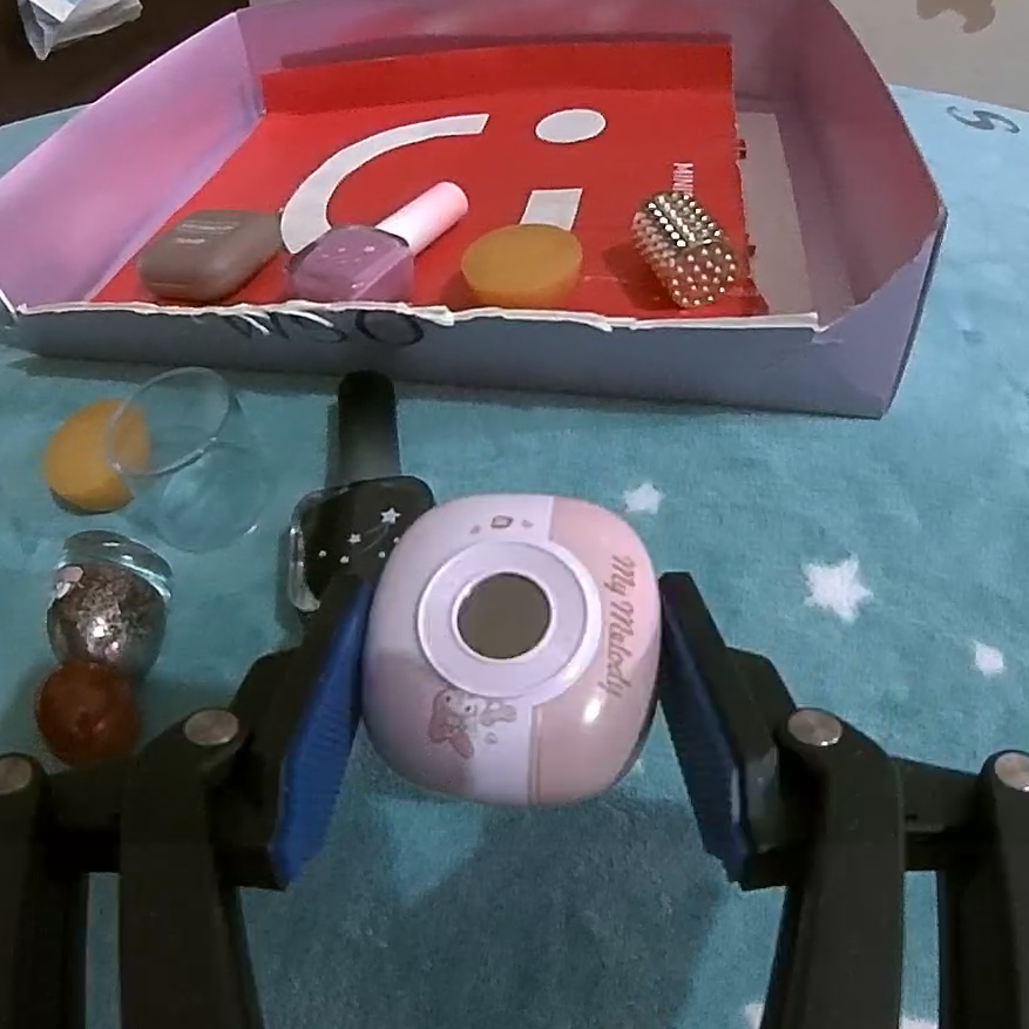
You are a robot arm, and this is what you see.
If the arm reached for the image centre instead of the amber ball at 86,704, which way would it be off from the amber ball, right or left? Answer: Right.
From the camera's view, would pushing the amber ball on its left side make it slide toward the pink cap at 432,211? Answer: Yes.
Would the claim 'the studded gold cylinder at 679,238 sits to the left of the pink cap at 432,211 from the camera's view' be a mistake? Answer: Yes.
In a mirrored, selfie-style preview of this shot, which way from the studded gold cylinder at 679,238 is the bottle at 353,259: right or left? Answer: Right.
Should the operator aim the camera further right or left to frame the bottle at 353,259 in the middle? Answer: Left.
